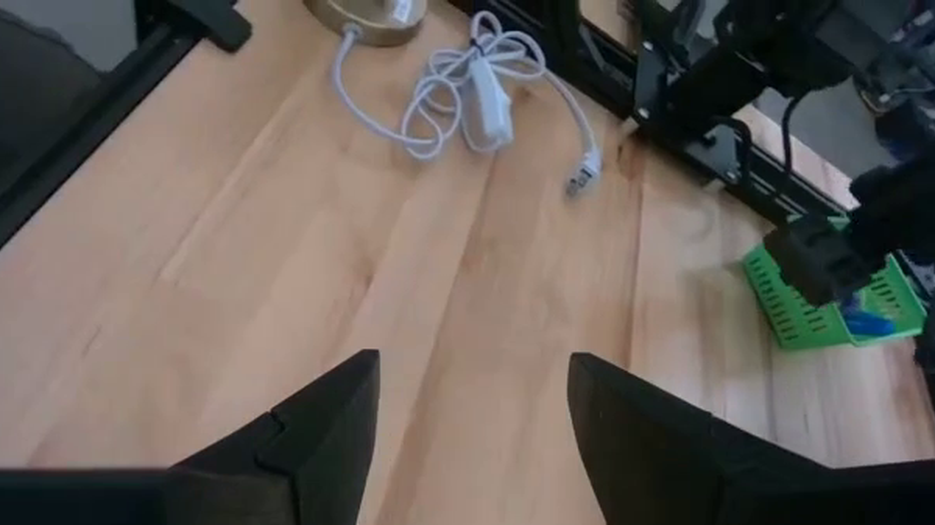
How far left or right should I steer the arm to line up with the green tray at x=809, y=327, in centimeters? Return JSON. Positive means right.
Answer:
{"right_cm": 29.0}
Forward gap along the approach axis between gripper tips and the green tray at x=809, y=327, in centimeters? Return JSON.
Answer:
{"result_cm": 27.1}
